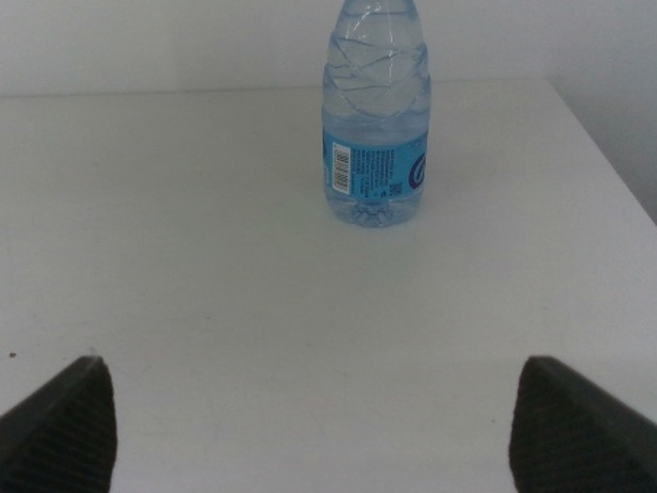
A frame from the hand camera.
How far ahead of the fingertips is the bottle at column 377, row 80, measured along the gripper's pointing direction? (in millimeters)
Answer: ~271 mm
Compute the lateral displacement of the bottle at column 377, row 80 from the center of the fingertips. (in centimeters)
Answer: Right: 4.6 cm
